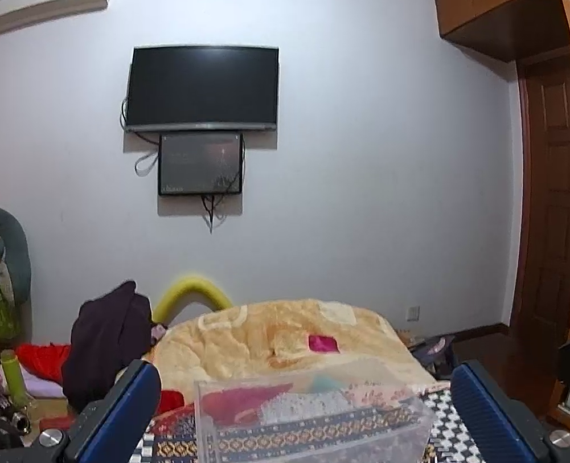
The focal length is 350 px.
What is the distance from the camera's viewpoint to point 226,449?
0.373 m

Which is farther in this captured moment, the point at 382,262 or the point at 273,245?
the point at 382,262

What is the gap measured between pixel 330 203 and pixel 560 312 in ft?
5.386

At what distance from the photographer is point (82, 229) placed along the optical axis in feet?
5.082

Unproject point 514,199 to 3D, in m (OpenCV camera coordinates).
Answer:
(1.646, -0.272, 2.136)

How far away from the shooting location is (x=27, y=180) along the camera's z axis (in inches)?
56.94

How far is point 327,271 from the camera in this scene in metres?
1.862

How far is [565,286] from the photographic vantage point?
1.651 m

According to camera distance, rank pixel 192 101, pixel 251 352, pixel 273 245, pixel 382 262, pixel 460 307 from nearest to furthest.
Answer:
pixel 251 352 < pixel 192 101 < pixel 273 245 < pixel 382 262 < pixel 460 307

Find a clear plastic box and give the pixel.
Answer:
(307, 423)

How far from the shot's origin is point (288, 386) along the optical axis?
0.436 meters

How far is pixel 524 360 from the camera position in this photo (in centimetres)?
177.1

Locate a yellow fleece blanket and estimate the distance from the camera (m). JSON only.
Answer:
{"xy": [284, 335], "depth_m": 0.944}

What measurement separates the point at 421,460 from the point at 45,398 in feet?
3.516

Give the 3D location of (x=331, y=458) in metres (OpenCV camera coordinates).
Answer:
(0.042, 0.219, 0.286)

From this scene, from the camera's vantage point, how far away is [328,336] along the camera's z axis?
96.8 centimetres

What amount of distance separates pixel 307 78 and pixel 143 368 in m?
1.858

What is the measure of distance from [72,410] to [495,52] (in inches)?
118.66

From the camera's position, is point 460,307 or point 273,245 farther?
point 460,307
